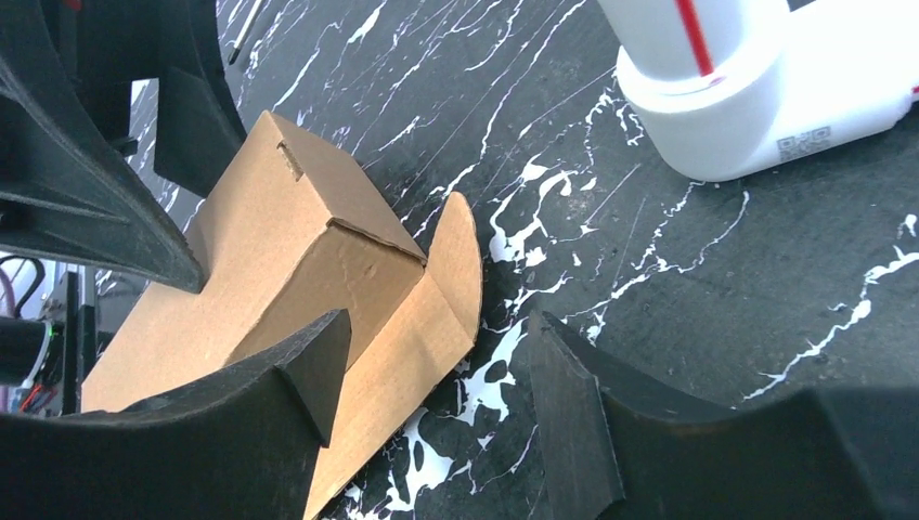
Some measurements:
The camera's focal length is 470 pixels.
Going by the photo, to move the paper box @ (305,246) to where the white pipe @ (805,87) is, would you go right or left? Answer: right
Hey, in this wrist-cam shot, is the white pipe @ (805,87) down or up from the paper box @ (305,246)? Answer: up
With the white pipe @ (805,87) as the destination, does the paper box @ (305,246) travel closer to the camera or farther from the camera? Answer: closer
